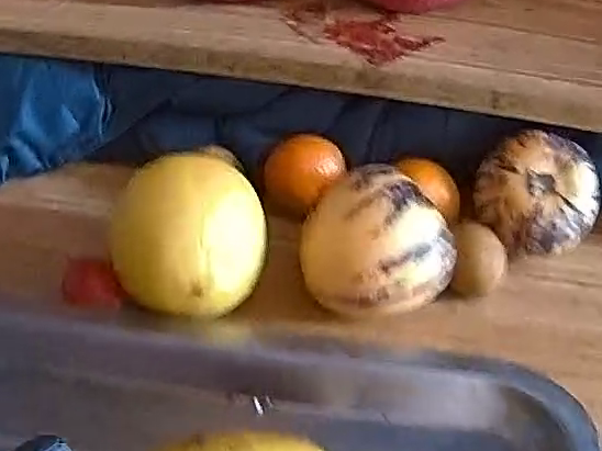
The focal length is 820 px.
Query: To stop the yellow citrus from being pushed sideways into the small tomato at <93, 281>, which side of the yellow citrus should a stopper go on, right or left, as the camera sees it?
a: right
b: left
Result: b
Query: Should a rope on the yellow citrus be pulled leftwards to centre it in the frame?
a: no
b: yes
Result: a
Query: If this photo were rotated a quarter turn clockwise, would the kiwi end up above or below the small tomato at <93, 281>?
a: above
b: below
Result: b
